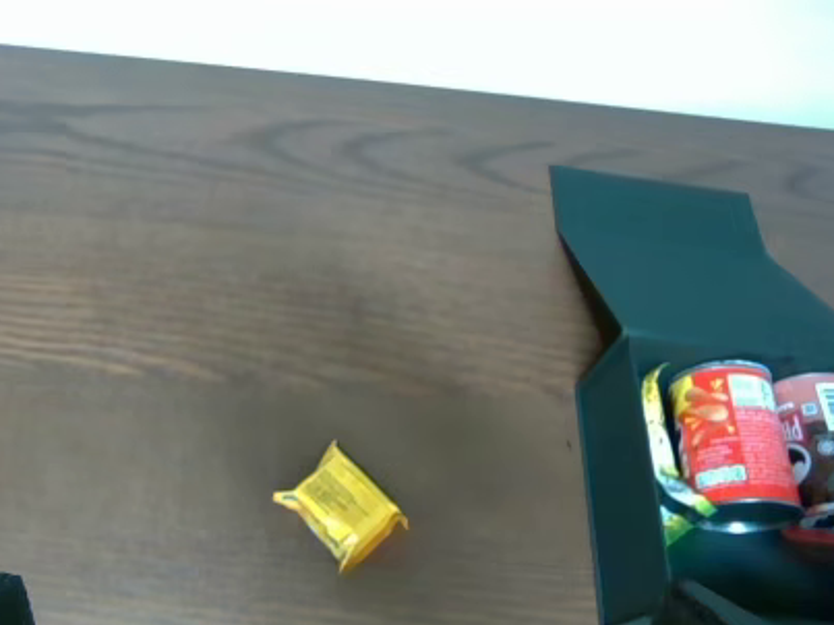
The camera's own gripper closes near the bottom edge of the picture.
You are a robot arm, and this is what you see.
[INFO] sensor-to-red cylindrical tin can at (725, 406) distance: 17.7 inches
